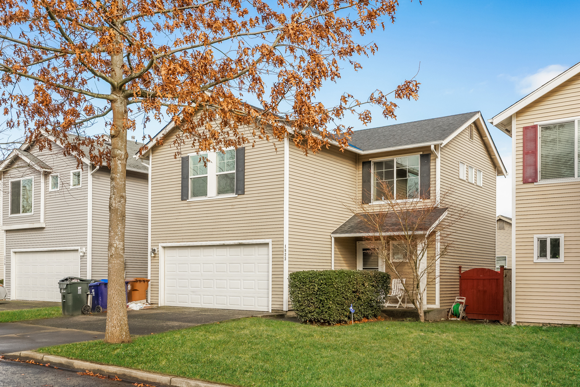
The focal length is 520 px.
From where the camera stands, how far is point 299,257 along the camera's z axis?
1570 cm

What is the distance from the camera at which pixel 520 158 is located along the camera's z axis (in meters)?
13.8

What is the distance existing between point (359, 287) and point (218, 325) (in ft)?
12.6

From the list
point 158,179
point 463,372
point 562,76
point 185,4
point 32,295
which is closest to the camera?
point 463,372

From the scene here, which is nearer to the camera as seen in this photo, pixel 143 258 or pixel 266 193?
pixel 266 193

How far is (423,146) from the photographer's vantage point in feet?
54.8

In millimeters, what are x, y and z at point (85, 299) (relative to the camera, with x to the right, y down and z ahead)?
(-6257, 3242, 15953)

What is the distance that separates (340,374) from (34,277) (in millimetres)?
19358

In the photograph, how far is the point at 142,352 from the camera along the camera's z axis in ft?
29.9

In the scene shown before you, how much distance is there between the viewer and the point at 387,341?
33.2 feet

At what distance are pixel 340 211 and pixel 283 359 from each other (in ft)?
31.7

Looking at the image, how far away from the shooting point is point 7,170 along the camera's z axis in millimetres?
14867

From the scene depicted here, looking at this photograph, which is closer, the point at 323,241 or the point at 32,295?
the point at 323,241

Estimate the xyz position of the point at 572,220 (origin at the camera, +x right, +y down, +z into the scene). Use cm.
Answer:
(697, 67, 1284)

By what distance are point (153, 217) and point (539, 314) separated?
500 inches

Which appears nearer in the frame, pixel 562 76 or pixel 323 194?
pixel 562 76

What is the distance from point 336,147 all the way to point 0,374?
11937 mm

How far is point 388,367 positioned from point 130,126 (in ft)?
20.9

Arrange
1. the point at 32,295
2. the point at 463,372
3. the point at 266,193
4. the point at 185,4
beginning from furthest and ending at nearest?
the point at 32,295 > the point at 266,193 > the point at 185,4 > the point at 463,372

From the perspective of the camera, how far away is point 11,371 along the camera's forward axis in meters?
8.48

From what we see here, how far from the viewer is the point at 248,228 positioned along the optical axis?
16.2 meters

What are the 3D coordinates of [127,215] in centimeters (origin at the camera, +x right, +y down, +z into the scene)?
(-697, 93, 2238)

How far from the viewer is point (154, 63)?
9453 mm
